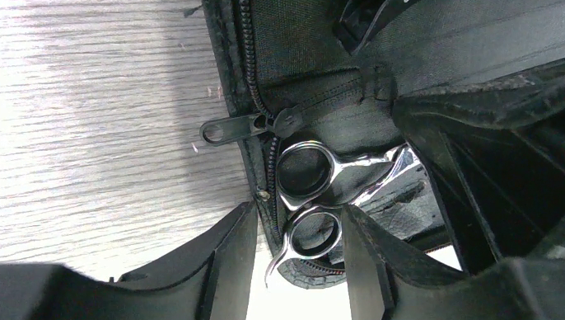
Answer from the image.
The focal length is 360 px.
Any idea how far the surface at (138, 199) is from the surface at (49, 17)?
64 mm.
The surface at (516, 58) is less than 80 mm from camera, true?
No.
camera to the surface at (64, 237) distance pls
133 mm.
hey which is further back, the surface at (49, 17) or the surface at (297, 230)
The surface at (297, 230).
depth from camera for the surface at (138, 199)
135 mm.
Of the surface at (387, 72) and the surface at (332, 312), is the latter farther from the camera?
Yes.
